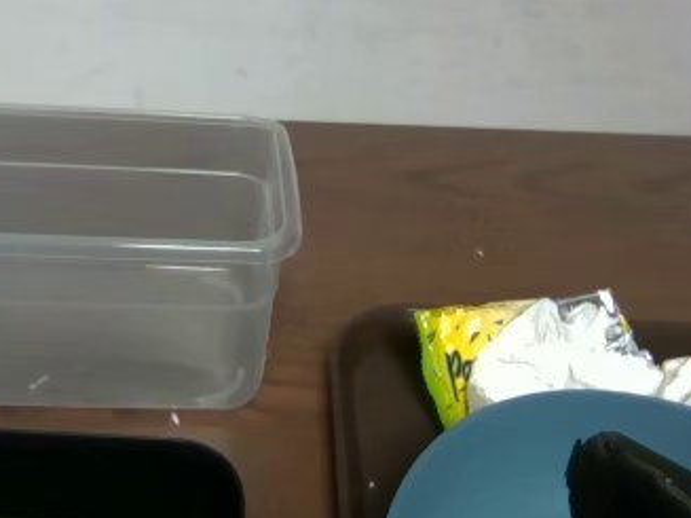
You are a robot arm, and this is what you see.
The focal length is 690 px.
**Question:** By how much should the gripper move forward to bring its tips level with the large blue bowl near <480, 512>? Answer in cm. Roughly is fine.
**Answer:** 11 cm

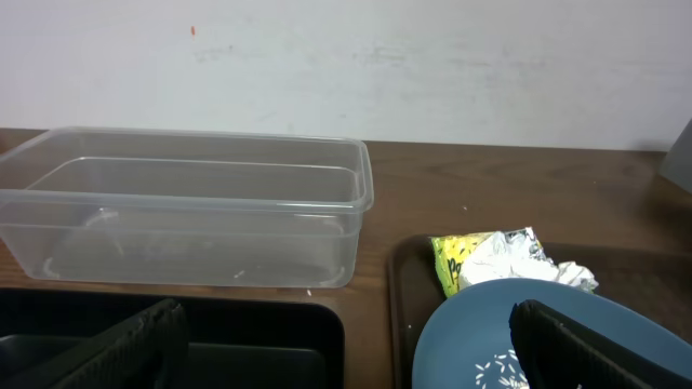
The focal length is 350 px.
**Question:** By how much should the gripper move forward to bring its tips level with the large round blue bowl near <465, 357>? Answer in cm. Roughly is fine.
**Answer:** 11 cm

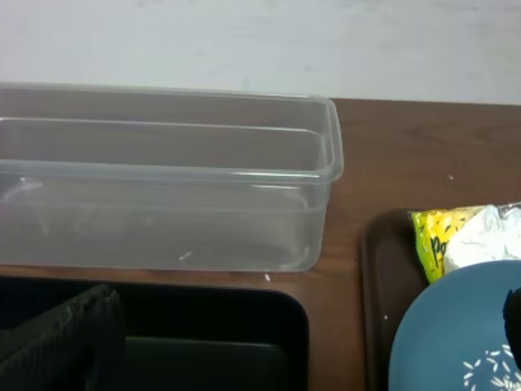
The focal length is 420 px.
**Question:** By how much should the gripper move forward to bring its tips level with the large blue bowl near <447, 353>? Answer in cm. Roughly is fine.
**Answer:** 10 cm

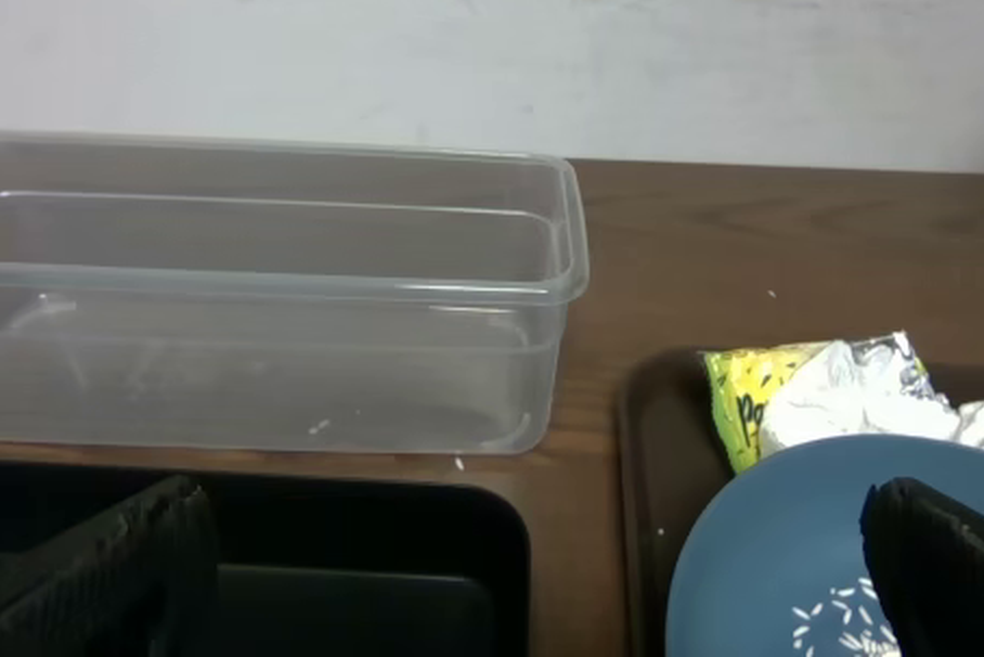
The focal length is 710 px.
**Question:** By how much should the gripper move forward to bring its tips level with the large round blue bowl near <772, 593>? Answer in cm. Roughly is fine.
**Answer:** 11 cm

